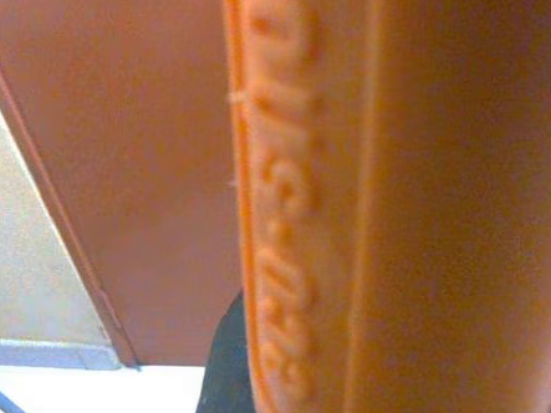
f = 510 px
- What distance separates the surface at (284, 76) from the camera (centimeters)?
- 5.3 cm
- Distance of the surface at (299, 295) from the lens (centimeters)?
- 6.2 cm
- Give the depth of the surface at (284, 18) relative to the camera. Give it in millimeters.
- 50 mm
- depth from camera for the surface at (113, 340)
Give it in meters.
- 1.135 m
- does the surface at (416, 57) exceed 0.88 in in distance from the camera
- yes
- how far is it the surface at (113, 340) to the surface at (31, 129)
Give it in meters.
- 0.493 m
